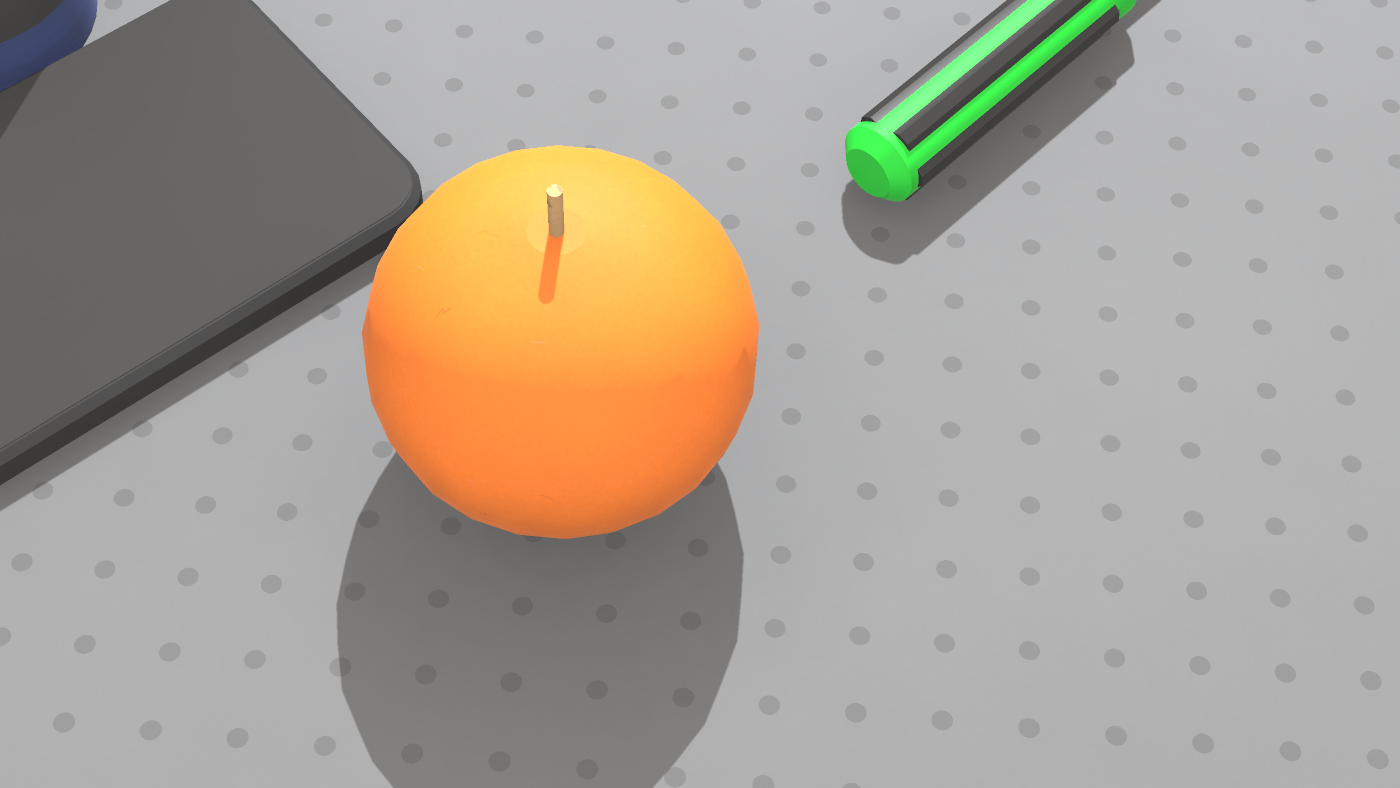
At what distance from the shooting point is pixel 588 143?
441 millimetres

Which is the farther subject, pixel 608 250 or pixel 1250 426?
pixel 1250 426

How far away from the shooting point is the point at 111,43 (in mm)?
442

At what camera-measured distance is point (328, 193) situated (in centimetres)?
42.2

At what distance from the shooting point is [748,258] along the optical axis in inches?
16.79

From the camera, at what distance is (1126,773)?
36.9cm

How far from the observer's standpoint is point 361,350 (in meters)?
0.41

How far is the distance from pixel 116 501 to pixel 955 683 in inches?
5.90

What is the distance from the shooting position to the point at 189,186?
0.42 metres

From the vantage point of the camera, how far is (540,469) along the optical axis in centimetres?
35.1

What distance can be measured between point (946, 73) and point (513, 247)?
0.385ft

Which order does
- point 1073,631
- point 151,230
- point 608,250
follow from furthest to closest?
point 151,230 → point 1073,631 → point 608,250

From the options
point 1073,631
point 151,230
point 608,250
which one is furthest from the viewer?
point 151,230

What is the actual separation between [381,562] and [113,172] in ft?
0.32

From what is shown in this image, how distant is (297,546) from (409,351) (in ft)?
0.18

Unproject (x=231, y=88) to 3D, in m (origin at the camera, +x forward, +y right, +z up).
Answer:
(0.436, -0.091, 0.060)

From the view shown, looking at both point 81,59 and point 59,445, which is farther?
point 81,59

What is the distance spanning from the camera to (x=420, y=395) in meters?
0.35

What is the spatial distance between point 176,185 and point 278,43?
40 millimetres

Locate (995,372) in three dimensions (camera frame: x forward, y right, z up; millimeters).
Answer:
(413, 55, 4)

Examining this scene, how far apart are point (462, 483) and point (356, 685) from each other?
0.141 feet

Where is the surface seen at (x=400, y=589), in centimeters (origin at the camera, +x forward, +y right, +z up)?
(38.5, -5.2, -3.4)
